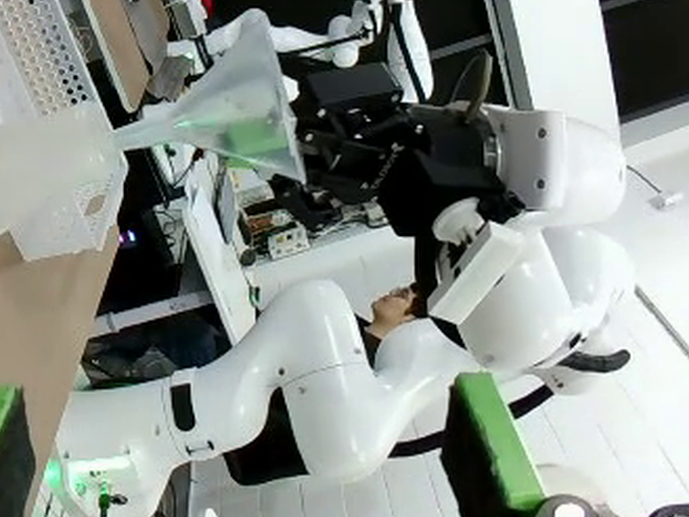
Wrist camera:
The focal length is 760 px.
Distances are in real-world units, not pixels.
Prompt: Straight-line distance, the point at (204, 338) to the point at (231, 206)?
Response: Approx. 0.47 m.

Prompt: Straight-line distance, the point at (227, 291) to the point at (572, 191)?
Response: Approx. 1.76 m.

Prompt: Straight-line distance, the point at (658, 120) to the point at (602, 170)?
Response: Approx. 5.13 m.

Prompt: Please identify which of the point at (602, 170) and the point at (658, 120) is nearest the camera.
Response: The point at (602, 170).

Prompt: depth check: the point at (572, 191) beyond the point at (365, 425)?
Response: Nope.

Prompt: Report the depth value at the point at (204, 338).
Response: Approx. 2.52 m.

